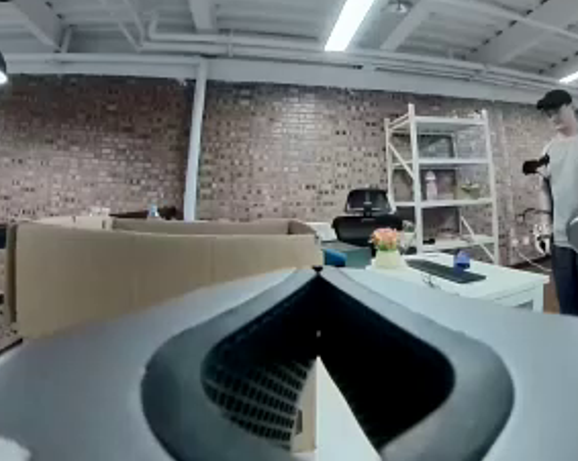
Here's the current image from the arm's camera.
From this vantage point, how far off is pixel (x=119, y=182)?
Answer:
~3.05 m
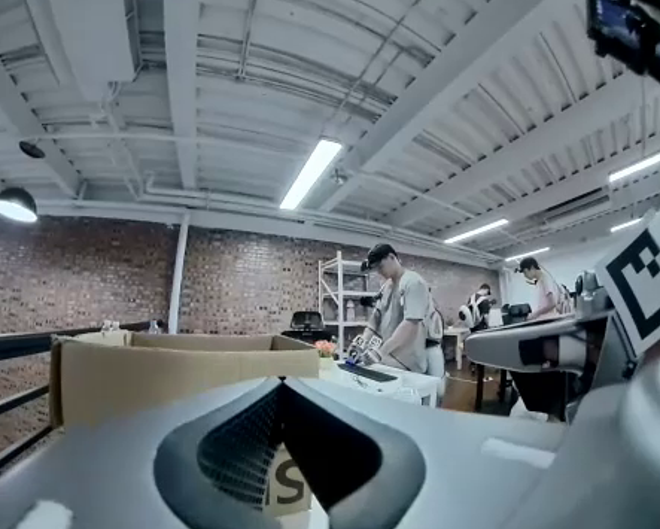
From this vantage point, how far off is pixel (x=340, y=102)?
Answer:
~1.85 m
